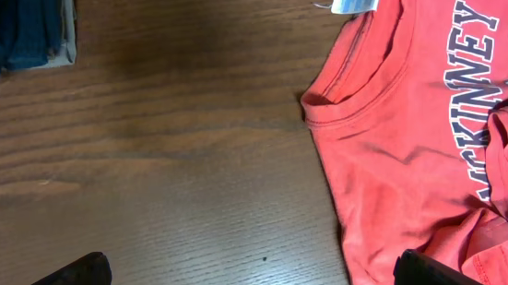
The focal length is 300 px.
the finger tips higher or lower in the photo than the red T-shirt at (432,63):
Lower
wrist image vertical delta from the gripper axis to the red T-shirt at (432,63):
Up by 3.5 centimetres
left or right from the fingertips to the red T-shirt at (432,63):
Right
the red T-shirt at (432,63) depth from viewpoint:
25.6 centimetres
